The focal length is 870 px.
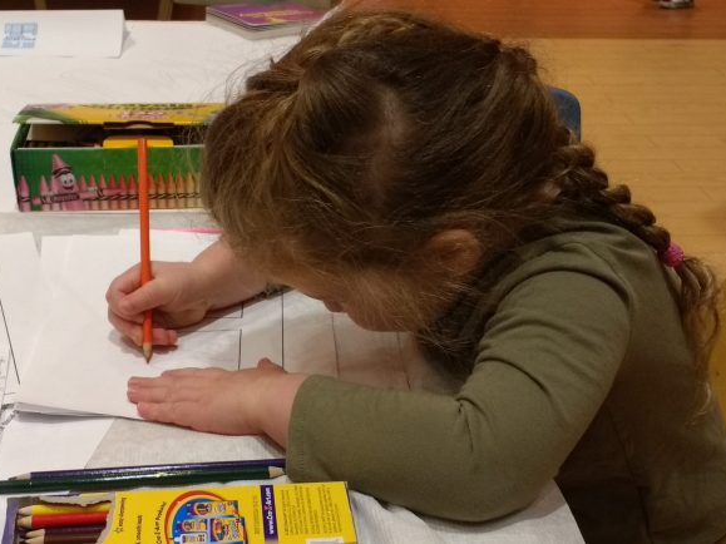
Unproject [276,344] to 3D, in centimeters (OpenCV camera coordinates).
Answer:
(-7, 6, 72)

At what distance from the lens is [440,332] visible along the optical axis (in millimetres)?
670

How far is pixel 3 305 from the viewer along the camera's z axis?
0.73 meters

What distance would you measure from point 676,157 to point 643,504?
185cm

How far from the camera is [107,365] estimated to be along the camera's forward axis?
2.20ft

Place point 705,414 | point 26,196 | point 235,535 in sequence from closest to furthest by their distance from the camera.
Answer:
1. point 235,535
2. point 705,414
3. point 26,196

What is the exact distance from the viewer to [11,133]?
1038 mm

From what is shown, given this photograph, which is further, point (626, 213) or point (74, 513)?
point (626, 213)

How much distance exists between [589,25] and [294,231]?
305 centimetres

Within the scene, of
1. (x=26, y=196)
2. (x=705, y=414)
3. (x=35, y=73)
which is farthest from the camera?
(x=35, y=73)

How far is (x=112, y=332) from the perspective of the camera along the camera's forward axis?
710mm

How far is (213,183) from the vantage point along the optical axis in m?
0.63

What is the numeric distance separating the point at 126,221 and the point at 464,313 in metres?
0.40

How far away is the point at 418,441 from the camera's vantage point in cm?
54

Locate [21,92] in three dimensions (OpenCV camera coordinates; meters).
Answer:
(-0.45, -0.24, 1.13)

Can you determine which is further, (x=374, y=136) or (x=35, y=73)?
(x=35, y=73)

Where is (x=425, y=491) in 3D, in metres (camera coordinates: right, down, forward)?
(0.04, 0.13, 0.53)

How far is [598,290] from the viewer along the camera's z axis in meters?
0.59

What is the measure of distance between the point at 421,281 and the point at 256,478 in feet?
0.59

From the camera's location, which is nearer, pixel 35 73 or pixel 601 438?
pixel 601 438

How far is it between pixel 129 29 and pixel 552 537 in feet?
3.61

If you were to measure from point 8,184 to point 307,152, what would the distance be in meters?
0.50

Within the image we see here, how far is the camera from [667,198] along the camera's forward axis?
7.30 ft
